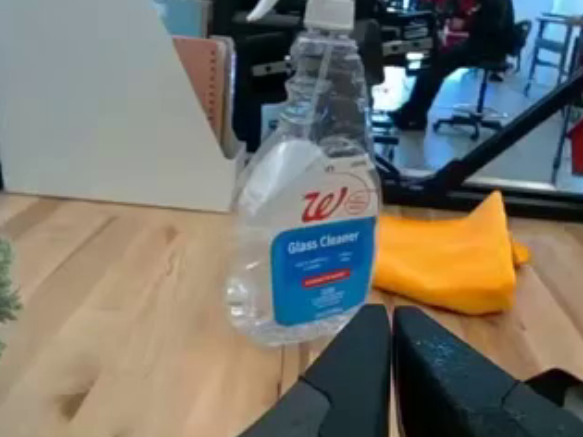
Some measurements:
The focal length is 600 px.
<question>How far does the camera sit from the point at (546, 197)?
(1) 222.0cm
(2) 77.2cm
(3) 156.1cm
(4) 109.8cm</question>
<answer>2</answer>
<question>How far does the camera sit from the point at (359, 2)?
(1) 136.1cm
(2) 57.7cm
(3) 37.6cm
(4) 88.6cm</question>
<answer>2</answer>
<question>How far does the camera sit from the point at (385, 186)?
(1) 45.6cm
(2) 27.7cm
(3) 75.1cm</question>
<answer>3</answer>
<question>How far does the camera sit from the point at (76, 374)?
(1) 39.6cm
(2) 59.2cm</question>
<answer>1</answer>
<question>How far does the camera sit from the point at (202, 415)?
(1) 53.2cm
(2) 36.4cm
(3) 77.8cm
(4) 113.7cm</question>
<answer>2</answer>
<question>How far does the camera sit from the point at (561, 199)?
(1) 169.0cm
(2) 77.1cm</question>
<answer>2</answer>
